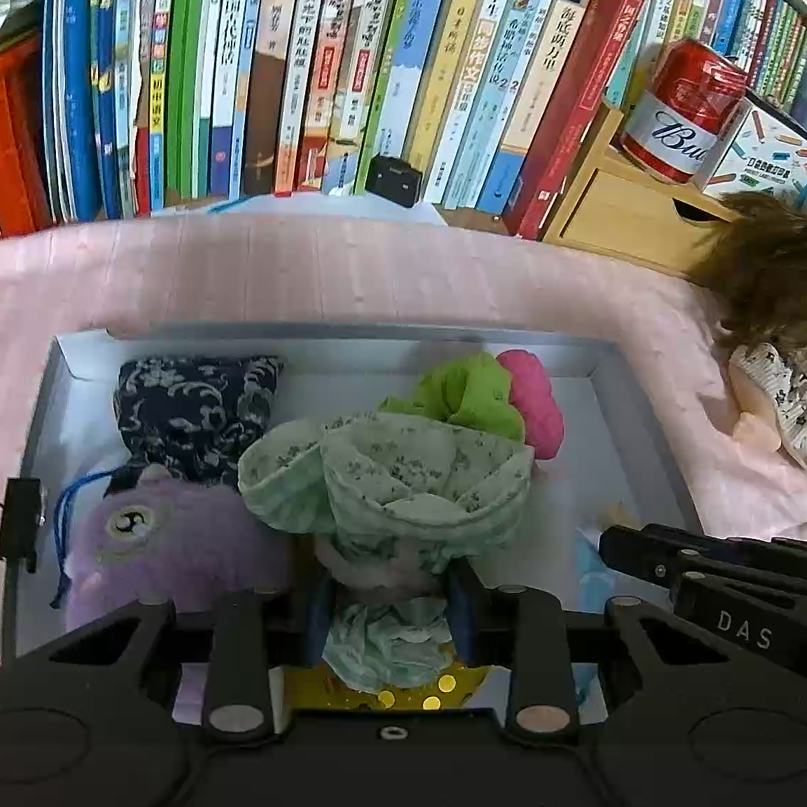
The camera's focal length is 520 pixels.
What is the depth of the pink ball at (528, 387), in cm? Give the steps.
True size ~ 4.7 cm
Opposite edges: (516, 349), (553, 458)
Size in the image = sqrt((553 - 516)**2 + (458 - 349)**2) = 115 px
Depth = focal length * true size / size in the image = 520 * 4.7 / 115 = 21.3 cm
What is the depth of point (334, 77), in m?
0.279
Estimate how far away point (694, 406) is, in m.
0.321
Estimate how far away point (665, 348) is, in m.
0.346
